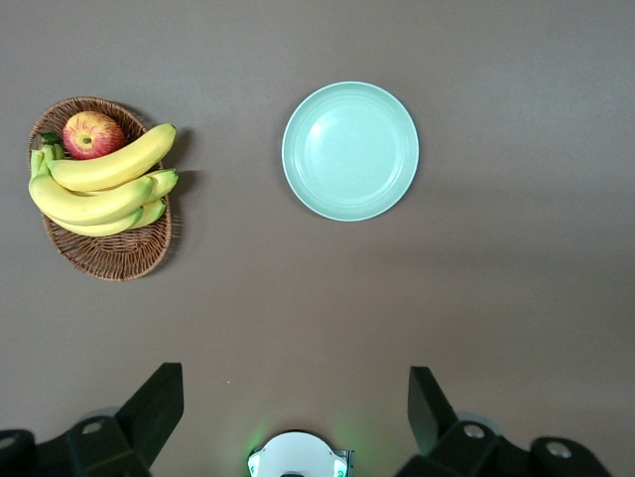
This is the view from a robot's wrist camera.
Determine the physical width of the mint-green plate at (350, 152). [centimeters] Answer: 19.9 cm
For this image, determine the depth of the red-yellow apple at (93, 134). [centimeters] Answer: 52.0 cm
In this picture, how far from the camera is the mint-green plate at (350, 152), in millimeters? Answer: 579 mm
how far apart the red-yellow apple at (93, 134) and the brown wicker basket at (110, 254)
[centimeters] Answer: 20.3 cm
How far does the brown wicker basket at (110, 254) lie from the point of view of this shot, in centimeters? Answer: 63.0 cm
